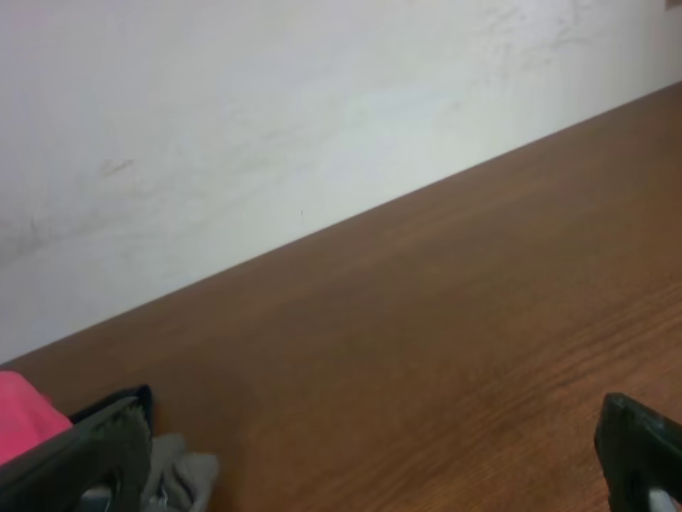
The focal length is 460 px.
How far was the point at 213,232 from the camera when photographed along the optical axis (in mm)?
610

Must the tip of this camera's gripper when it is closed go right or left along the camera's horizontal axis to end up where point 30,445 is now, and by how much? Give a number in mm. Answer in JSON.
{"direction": "left", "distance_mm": 154}

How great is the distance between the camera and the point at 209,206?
0.598 meters

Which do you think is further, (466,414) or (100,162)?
(100,162)

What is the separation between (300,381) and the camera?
1.267 feet

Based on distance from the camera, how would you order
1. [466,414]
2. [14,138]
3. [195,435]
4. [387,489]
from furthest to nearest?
[14,138], [195,435], [466,414], [387,489]

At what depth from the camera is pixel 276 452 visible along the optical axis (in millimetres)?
329

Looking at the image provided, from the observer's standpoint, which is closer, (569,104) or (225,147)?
(225,147)

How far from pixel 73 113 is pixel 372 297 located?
1.248 ft

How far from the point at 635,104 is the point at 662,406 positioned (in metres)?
0.653

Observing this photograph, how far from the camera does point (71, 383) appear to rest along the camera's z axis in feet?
1.623

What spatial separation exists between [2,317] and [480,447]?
564 millimetres

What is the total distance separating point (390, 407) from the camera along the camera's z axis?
0.333 metres

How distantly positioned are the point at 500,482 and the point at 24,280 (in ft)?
1.834

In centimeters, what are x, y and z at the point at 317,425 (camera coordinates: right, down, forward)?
(-1.7, 12.4, 33.9)

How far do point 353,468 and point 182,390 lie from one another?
19.8 centimetres

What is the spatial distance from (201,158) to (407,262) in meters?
0.281

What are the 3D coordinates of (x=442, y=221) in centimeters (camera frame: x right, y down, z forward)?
(12.7, -4.3, 56.9)

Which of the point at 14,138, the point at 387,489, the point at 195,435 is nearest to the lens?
the point at 387,489

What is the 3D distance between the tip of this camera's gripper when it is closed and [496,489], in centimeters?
20.5

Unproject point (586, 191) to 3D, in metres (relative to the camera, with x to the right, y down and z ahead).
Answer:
(0.291, -0.077, 0.526)

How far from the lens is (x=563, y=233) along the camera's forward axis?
46.1 centimetres

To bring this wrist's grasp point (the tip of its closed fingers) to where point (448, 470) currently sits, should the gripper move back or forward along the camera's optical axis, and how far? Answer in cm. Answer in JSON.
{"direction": "forward", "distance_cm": 18.0}

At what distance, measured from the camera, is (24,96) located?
50.1 cm

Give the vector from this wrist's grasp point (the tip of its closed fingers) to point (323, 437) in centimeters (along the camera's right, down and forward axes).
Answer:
(-1.9, 9.5, 23.3)

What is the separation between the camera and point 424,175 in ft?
2.225
